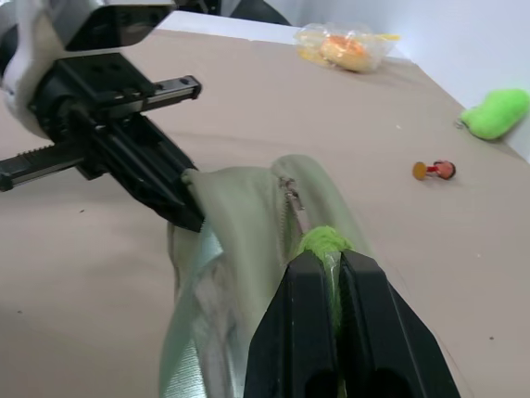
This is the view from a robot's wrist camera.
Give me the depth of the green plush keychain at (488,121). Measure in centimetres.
62.8 cm.
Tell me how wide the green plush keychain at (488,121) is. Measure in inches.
2.7 in.
